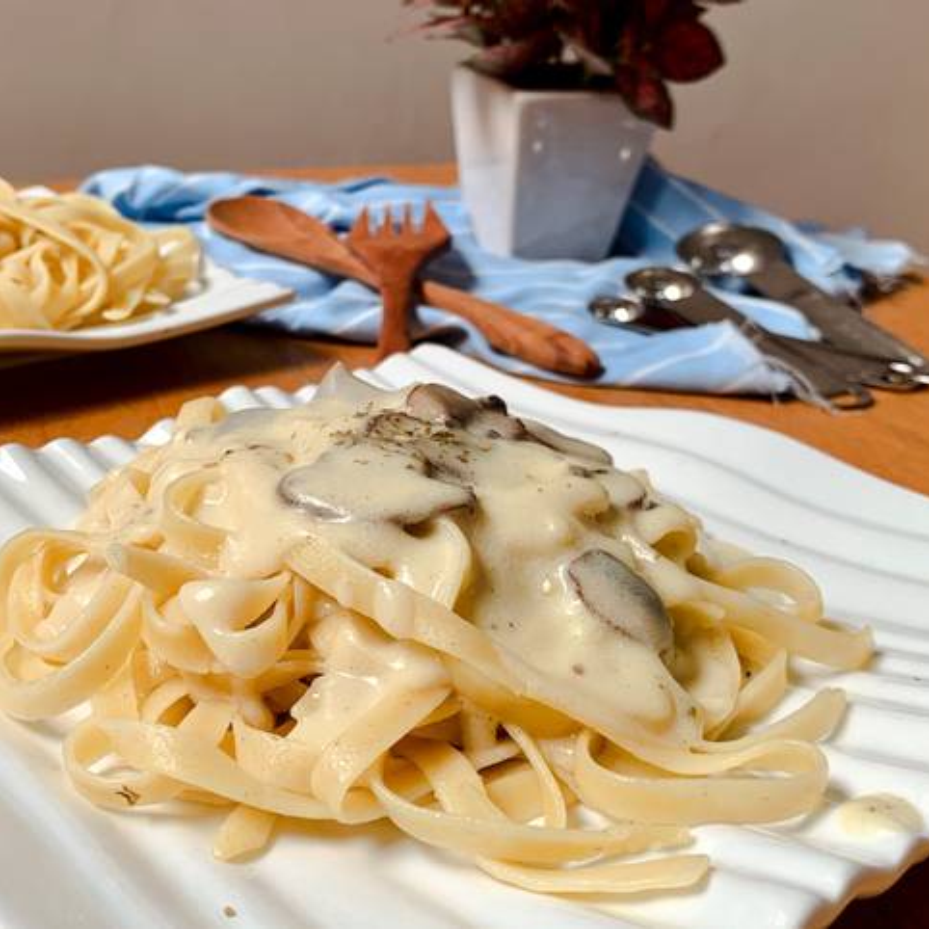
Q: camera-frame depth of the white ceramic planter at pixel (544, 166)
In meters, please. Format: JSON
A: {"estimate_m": 0.912}
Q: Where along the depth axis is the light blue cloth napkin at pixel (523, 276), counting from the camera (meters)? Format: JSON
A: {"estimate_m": 0.899}
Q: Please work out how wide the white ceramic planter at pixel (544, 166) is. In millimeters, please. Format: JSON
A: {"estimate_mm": 85}
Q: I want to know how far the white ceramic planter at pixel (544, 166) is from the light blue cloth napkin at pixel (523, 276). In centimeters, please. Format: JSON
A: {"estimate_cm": 5.1}
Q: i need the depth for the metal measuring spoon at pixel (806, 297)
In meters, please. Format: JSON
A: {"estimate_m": 0.884}
